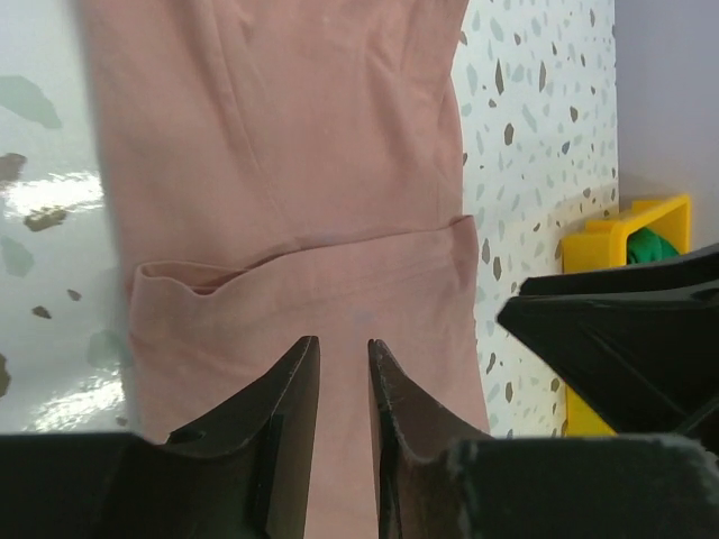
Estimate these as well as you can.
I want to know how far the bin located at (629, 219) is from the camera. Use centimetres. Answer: 41.8
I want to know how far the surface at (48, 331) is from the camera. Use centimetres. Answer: 16.2
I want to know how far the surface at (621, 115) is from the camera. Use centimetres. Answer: 56.0
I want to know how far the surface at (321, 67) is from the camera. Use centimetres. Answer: 23.2
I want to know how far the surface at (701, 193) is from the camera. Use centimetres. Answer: 53.5
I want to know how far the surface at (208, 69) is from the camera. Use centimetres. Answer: 18.7
